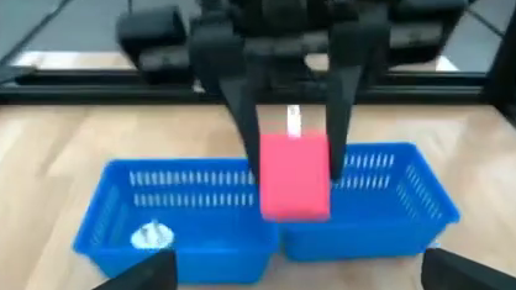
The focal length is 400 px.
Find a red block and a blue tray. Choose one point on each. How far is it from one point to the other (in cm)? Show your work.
Red block: pixel (295, 156), depth ≈ 18.8 cm
Blue tray: pixel (394, 207), depth ≈ 41.1 cm
Offset in the image plane ≈ 12.5 cm
Depth offset = 41.1 - 18.8 = 22.3 cm
Straight-line distance = √(offset in the image plane² + depth offset²) = √(12.5² + 22.3²) = 25.6 cm
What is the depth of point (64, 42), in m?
2.738
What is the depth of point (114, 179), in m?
0.365
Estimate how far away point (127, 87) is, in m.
0.560
